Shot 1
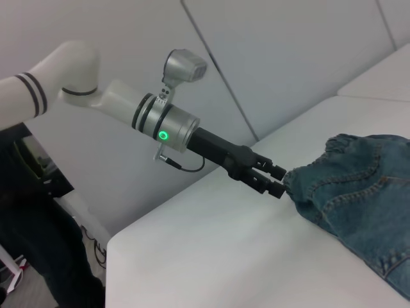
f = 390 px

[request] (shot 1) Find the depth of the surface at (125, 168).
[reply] Roughly 853 millimetres
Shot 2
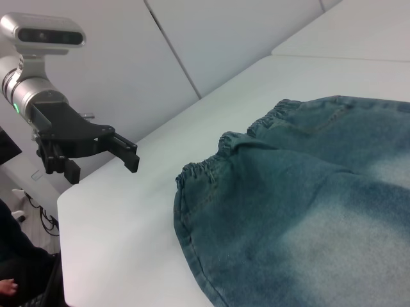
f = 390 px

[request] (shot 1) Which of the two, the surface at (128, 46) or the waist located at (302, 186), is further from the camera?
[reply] The surface at (128, 46)
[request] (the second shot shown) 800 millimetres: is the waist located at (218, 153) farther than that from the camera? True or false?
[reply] False
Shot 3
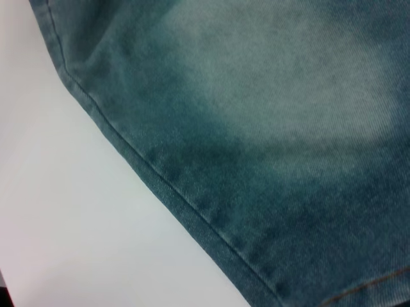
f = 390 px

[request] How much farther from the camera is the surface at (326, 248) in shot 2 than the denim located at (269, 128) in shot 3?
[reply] 138 millimetres
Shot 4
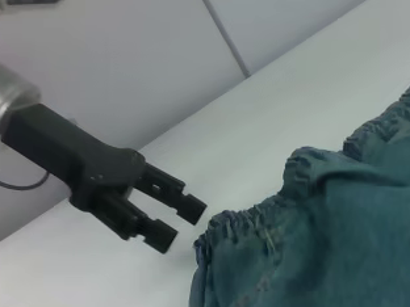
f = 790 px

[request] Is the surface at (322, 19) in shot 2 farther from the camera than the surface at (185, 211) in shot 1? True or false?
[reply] True
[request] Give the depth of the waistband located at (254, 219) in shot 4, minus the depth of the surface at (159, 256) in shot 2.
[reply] 106 millimetres
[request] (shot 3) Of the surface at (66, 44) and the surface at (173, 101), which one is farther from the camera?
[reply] The surface at (66, 44)
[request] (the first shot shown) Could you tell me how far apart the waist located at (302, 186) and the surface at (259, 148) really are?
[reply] Roughly 345 millimetres
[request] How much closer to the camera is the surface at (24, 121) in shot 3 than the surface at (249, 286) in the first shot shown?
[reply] 130 millimetres
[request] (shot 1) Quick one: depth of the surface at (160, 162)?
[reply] Roughly 872 millimetres
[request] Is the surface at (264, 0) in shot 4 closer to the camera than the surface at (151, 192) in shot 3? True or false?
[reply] False
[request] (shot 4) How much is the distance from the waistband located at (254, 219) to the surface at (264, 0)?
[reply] Roughly 399 millimetres
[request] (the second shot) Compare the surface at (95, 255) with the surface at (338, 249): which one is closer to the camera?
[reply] The surface at (338, 249)
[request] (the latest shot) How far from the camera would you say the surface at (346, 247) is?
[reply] Roughly 519 millimetres
